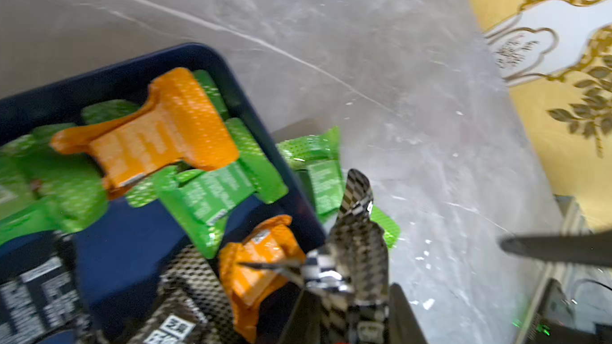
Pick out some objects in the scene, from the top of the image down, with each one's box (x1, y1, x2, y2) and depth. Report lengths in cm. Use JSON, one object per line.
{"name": "orange snack packet", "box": [51, 67, 239, 197], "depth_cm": 19.9}
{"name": "green snack packet", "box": [192, 70, 229, 120], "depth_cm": 22.0}
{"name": "green snack packet", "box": [81, 99, 139, 125], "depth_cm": 19.7}
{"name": "green snack packet", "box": [225, 118, 288, 204], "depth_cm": 23.8}
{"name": "green snack packet", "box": [13, 124, 108, 233], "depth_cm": 17.3}
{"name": "green snack packet", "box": [277, 127, 340, 170], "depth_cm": 26.7}
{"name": "green snack packet", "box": [306, 160, 345, 214], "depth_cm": 27.5}
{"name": "green snack packet", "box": [151, 163, 254, 259], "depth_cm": 21.1}
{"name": "green snack packet", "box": [124, 176, 157, 208], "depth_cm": 19.7}
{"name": "orange snack packet", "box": [219, 215, 305, 344], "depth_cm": 23.2}

